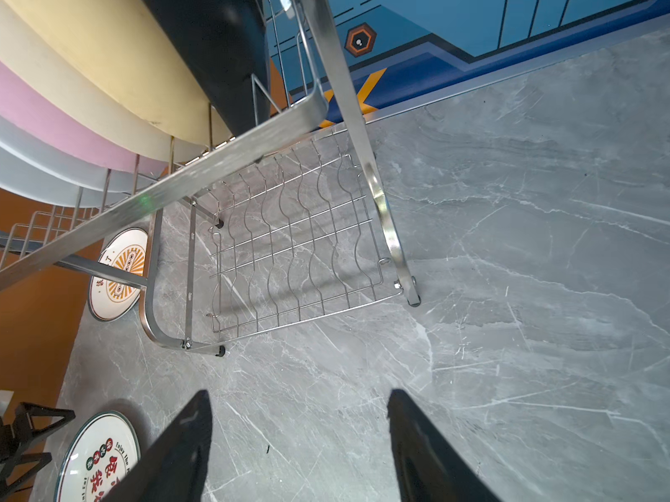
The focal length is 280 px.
camera depth of the spot at pixel (341, 32): 0.408 meters.
front-most of the spot at pixel (569, 212), the spot at pixel (223, 33): The spot at pixel (223, 33).
deeper object, the spot at pixel (596, 401) vs the spot at pixel (606, 101): The spot at pixel (606, 101).
deeper of the spot at pixel (591, 63) and the spot at pixel (322, 482): The spot at pixel (591, 63).
